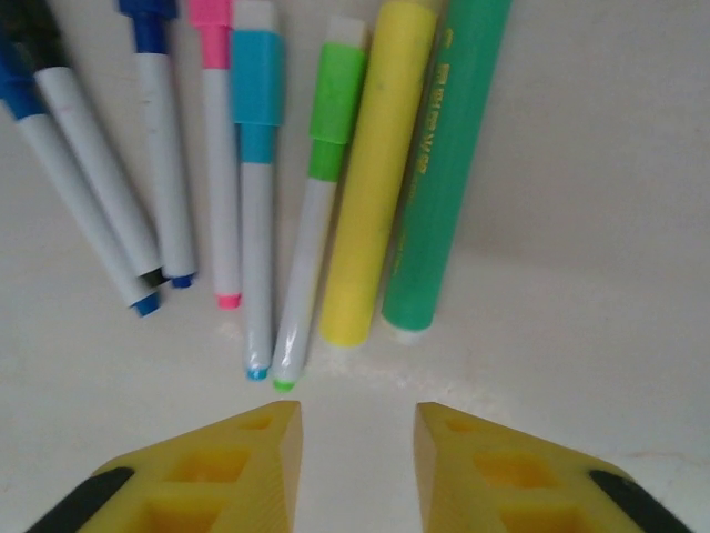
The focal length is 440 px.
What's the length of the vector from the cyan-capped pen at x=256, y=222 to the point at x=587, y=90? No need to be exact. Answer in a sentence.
The Euclidean distance from the cyan-capped pen at x=256, y=222 to the point at x=587, y=90 measures 10 cm.
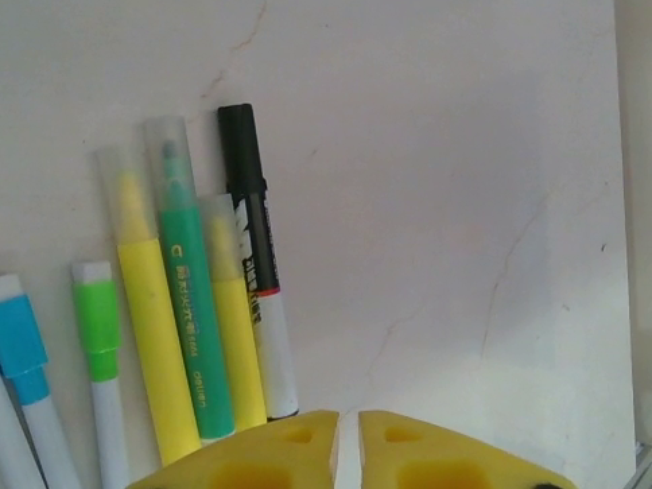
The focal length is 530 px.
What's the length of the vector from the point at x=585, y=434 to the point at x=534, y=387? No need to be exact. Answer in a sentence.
The Euclidean distance from the point at x=585, y=434 to the point at x=534, y=387 measures 13 cm.
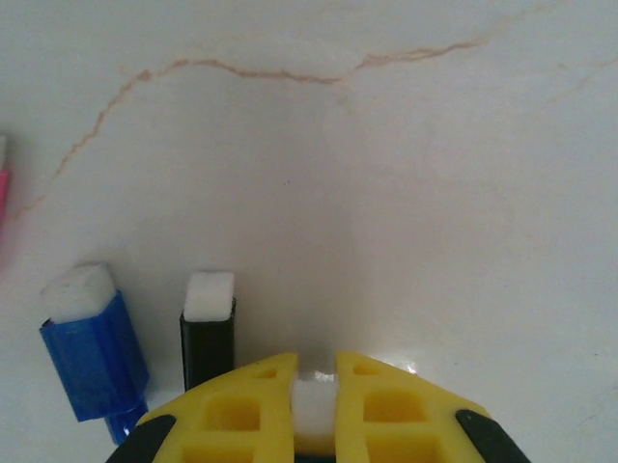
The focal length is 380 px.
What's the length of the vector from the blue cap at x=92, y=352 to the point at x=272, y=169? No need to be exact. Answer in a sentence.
The Euclidean distance from the blue cap at x=92, y=352 to the point at x=272, y=169 measures 5 cm.
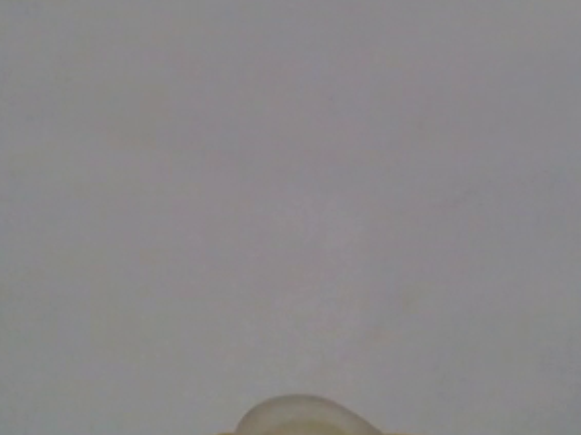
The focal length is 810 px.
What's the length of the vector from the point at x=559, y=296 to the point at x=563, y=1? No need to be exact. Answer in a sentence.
The Euclidean distance from the point at x=559, y=296 to the point at x=563, y=1 measures 12 cm.
